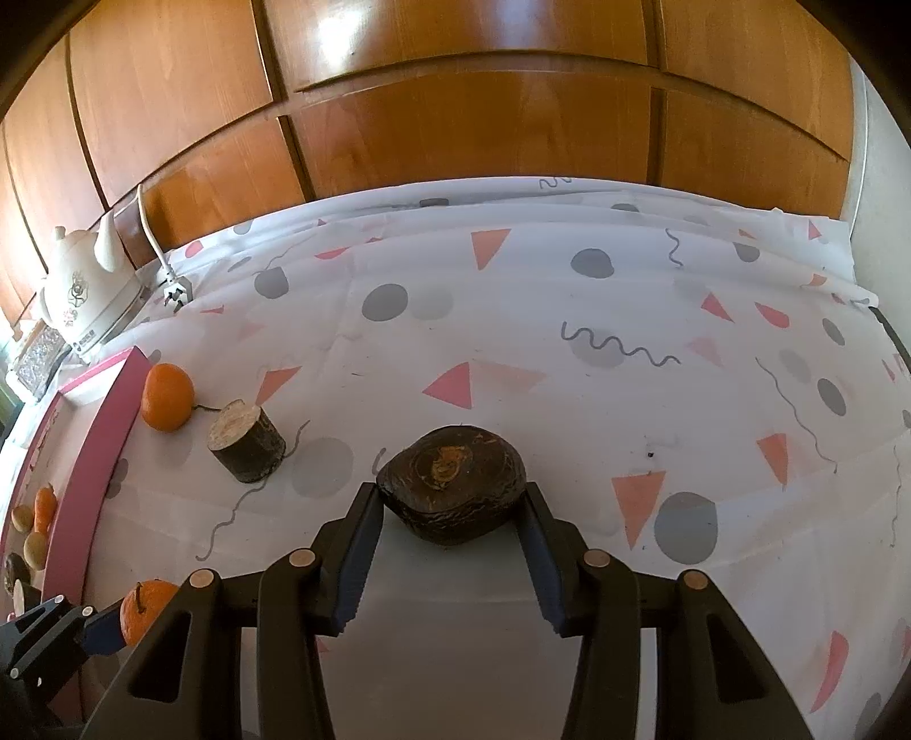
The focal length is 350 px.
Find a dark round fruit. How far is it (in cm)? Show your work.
Pixel: (454, 486)
Edge pixels: (403, 520), (511, 446)
Span in the image = √((511 − 403)² + (520 − 446)²) = 131 px
Physical span ≈ 4.1 cm
Distance from the camera = focal length × physical span / span in the image = 350 × 4.1 / 131 = 11.0 cm
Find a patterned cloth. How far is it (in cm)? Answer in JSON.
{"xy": [688, 368], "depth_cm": 15.3}
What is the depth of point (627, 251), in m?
0.201
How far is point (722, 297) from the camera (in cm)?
18.2
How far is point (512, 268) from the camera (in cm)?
21.5
